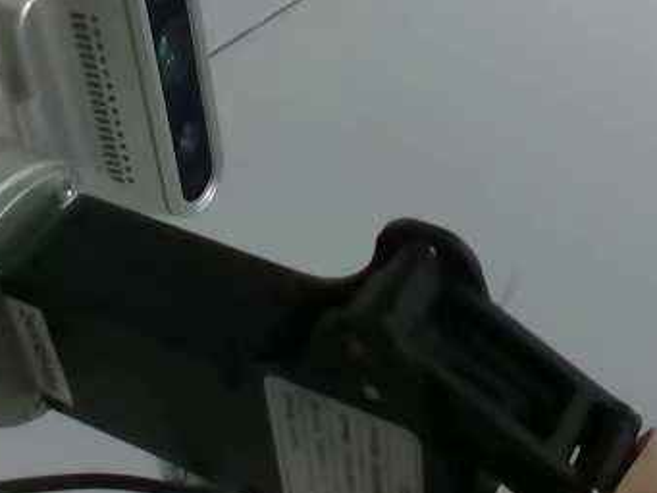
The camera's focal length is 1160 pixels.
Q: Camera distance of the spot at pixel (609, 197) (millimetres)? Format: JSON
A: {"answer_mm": 768}
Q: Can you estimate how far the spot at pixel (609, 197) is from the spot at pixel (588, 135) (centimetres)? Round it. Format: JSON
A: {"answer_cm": 4}
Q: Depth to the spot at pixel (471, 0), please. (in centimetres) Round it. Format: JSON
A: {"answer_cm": 74}
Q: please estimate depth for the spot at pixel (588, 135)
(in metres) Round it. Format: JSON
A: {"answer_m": 0.76}
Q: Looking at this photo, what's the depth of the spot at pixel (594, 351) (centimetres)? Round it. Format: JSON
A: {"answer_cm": 78}
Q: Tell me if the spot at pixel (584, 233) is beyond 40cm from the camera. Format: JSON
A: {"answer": true}
